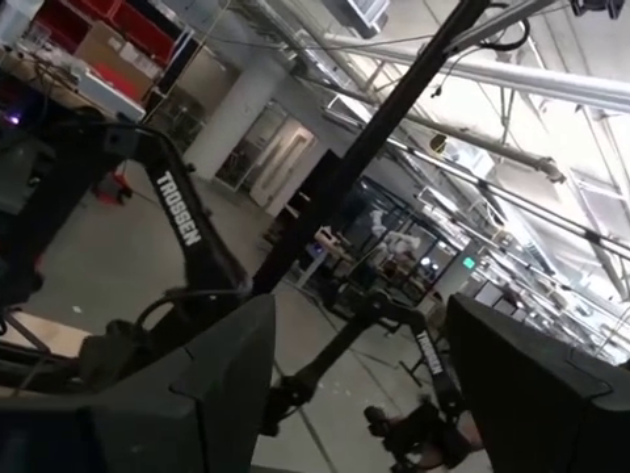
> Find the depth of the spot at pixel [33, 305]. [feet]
Roughly 7.5ft from the viewpoint.
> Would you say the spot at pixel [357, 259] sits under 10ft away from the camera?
nope
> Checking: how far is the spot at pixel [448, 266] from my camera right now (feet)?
17.9ft or so.
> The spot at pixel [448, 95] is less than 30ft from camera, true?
yep
